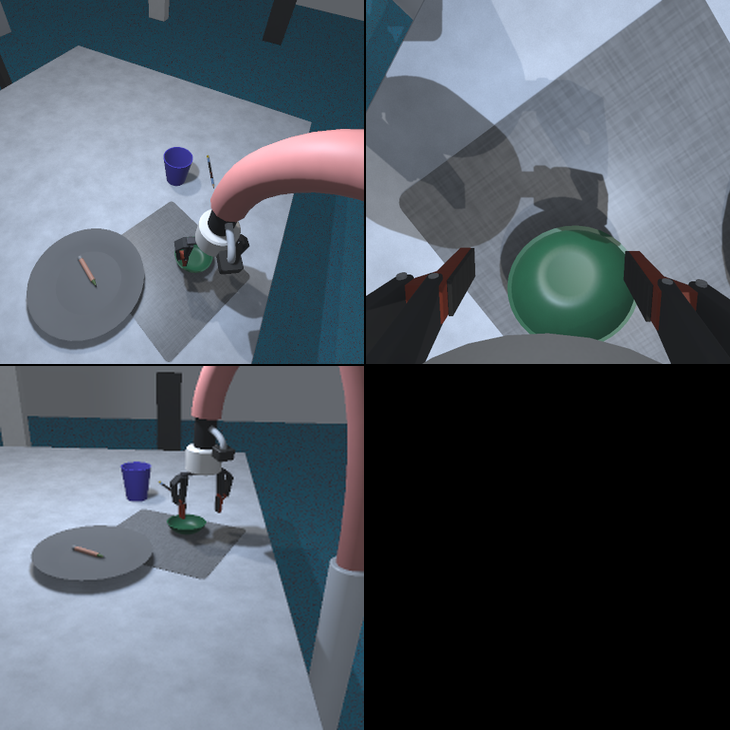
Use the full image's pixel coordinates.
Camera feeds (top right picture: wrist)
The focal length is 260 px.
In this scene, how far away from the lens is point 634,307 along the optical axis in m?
0.198

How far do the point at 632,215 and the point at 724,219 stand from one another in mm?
74

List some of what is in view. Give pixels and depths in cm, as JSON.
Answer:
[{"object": "bowl", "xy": [570, 284], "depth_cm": 21.8}]

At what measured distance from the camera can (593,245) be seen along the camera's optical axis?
210 millimetres

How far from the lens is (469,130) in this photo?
0.667ft

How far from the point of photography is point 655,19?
0.636ft

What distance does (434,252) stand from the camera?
217mm

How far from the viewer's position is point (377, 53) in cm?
75.3

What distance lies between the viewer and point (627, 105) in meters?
0.202

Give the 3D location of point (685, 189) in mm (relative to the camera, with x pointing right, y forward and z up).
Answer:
(109, 213, -6)

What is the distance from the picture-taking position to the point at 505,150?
8.07 inches

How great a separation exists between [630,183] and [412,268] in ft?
0.632

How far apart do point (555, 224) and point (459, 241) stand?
8.0 cm

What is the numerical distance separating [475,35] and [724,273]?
0.274 meters

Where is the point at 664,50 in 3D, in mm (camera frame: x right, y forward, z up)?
(86, 197, 97)
